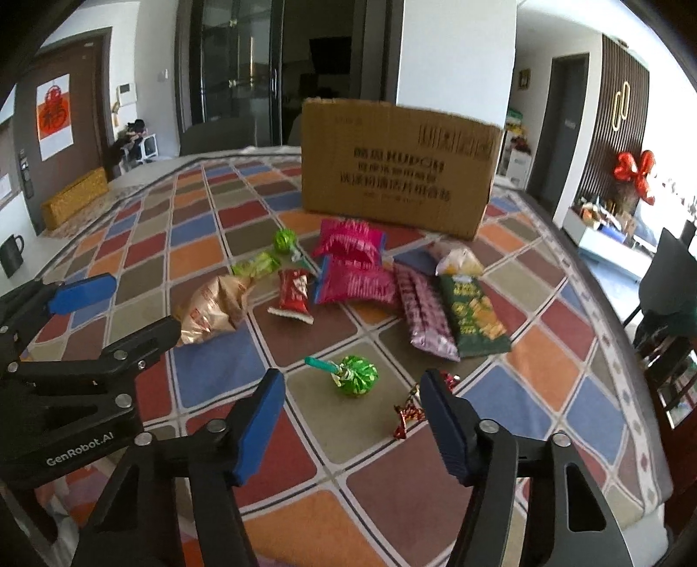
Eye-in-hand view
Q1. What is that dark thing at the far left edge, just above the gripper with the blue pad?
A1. A black mug

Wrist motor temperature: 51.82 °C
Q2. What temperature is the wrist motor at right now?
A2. 51.82 °C

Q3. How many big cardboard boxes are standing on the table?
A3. There is one big cardboard box on the table.

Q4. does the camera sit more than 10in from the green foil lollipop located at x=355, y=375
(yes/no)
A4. No

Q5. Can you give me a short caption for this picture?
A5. Robot grippers reach over a colorful tile-patterned table scattered with wrapped snacks and sweets.

